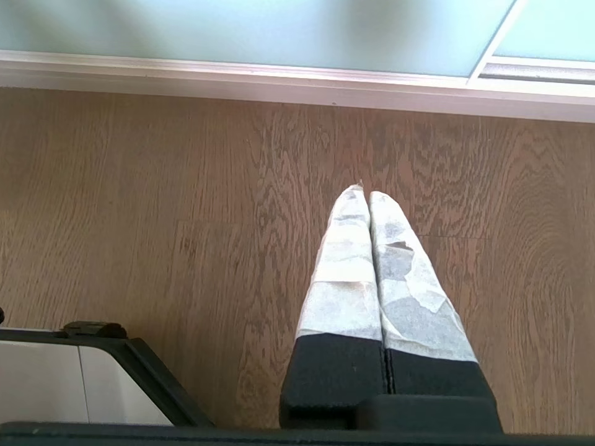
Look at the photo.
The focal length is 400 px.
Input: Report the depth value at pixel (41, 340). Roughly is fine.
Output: Pixel (41, 340) has a depth from the camera of 41 centimeters.
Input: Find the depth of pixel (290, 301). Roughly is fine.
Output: Along the camera's viewing axis, pixel (290, 301) is 66 centimeters out.
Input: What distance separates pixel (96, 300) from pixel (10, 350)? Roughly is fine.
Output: Pixel (96, 300) and pixel (10, 350) sit about 28 centimeters from each other.
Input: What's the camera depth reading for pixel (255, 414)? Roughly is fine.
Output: The z-distance from the camera to pixel (255, 414) is 63 centimeters.
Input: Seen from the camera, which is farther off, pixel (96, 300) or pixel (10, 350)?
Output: Of pixel (96, 300) and pixel (10, 350), the more distant from the viewpoint is pixel (96, 300).
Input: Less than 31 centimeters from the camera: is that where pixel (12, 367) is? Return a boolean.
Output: false
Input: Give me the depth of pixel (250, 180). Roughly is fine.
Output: Pixel (250, 180) sits 70 centimeters from the camera.
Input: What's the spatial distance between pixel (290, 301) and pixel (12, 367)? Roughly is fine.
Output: Pixel (290, 301) and pixel (12, 367) are 37 centimeters apart.
